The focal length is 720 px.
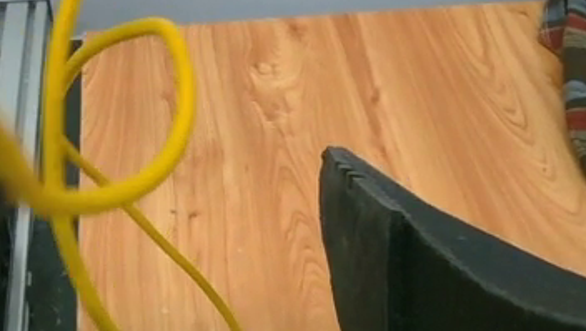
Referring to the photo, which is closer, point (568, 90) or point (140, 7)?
point (568, 90)

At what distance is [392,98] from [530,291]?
1.871ft

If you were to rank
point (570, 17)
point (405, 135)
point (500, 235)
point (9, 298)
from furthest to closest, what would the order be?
1. point (570, 17)
2. point (405, 135)
3. point (500, 235)
4. point (9, 298)

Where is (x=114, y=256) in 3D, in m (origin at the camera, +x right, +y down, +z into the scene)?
(-0.132, 0.068, 0.526)

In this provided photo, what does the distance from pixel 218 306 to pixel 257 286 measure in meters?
0.03

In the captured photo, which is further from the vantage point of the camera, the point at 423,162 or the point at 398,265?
the point at 423,162

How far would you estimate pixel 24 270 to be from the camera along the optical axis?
0.52m

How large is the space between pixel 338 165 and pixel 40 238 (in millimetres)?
458

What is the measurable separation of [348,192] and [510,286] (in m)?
0.04

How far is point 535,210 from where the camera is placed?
591mm

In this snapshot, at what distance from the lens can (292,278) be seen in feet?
1.75

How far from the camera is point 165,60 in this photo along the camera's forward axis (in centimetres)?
64.9

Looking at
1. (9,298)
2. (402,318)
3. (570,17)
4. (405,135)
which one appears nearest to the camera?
(402,318)

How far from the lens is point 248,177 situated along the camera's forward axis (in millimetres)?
581

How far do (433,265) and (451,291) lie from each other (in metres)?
0.01

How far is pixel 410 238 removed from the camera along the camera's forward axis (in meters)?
0.10

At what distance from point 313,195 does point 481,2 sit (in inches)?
28.31

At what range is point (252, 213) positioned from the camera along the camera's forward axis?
1.842 feet

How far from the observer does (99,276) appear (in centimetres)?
51.5

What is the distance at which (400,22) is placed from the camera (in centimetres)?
70.7

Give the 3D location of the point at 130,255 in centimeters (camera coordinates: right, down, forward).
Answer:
(-12.0, 6.6, 52.9)

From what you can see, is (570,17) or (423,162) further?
(570,17)

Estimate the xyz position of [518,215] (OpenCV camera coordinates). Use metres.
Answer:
(0.167, 0.035, 0.586)
